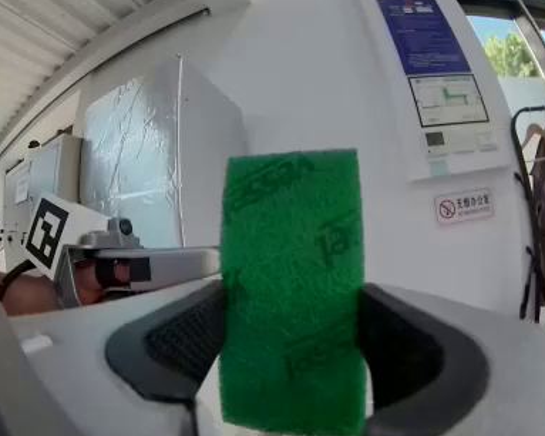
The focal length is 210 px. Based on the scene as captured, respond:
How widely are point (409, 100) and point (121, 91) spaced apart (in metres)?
0.98

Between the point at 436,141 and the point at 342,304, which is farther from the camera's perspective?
the point at 436,141

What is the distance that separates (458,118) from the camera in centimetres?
55.8

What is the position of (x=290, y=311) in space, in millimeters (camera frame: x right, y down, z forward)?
(8, 41, 94)

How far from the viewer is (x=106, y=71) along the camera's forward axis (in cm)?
114.0

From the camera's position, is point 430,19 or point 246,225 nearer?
point 246,225

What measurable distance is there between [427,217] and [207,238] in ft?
2.39

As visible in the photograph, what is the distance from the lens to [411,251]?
68.9 cm

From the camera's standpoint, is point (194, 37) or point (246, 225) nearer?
point (246, 225)

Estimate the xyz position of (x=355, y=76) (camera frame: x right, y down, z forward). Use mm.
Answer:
(327, -558, 693)

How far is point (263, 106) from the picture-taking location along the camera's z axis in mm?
807

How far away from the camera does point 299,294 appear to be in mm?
93

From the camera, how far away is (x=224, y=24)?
846 millimetres

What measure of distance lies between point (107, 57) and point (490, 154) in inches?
88.78

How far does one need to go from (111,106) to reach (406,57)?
3.527 ft

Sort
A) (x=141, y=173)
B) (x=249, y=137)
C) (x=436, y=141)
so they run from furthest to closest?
1. (x=249, y=137)
2. (x=436, y=141)
3. (x=141, y=173)

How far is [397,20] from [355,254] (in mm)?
1095

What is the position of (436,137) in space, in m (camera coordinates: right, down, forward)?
(0.579, -0.265, 0.594)

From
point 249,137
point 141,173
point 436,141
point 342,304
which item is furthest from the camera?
point 249,137

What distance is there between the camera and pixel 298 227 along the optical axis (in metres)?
0.09

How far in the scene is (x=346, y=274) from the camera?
8.8cm

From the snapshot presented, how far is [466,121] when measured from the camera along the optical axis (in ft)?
1.80

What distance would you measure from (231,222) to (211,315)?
42 millimetres
